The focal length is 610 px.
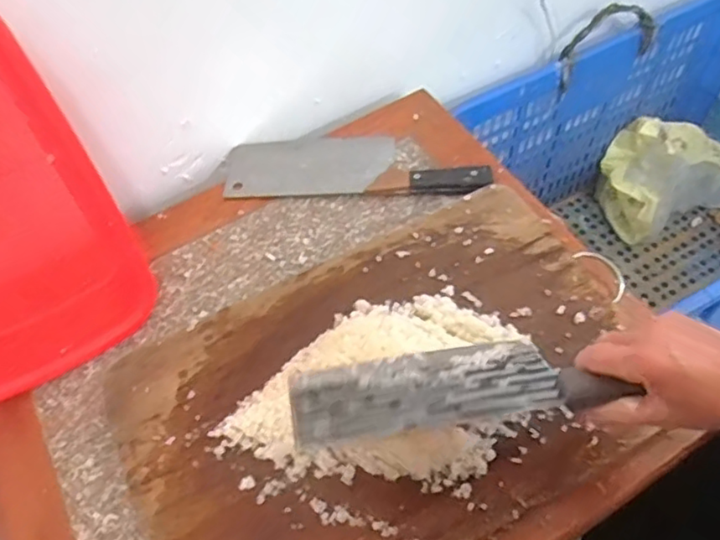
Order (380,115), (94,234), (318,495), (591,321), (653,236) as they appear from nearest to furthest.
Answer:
1. (318,495)
2. (591,321)
3. (94,234)
4. (380,115)
5. (653,236)

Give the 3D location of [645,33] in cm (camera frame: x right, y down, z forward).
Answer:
(43.7, -36.2, 93.1)

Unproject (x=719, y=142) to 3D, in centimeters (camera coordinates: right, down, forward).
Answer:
(67.6, -23.9, 114.1)

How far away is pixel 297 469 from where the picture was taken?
0.485 meters

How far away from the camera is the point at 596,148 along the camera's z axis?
3.745 feet

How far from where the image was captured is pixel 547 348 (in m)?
0.532

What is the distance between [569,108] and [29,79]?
0.818 metres

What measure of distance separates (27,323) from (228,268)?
0.650 feet

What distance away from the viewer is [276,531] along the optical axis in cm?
46.5

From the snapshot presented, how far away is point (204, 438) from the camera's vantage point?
20.05 inches

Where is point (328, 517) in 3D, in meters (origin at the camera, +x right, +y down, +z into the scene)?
(-0.024, 0.189, 0.465)

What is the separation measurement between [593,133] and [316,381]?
0.859m

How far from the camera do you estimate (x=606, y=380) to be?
15.92 inches

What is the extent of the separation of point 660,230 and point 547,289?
0.697 m

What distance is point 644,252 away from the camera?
1.129 meters

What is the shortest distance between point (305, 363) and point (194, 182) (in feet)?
1.131

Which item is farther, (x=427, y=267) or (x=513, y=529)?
(x=427, y=267)

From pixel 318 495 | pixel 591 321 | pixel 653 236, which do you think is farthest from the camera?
pixel 653 236

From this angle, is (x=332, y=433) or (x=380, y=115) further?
(x=380, y=115)

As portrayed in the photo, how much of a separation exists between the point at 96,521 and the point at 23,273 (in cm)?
24.8

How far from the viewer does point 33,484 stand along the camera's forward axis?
531 mm

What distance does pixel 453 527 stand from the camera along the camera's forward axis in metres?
0.455

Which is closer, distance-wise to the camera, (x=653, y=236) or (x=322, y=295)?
(x=322, y=295)
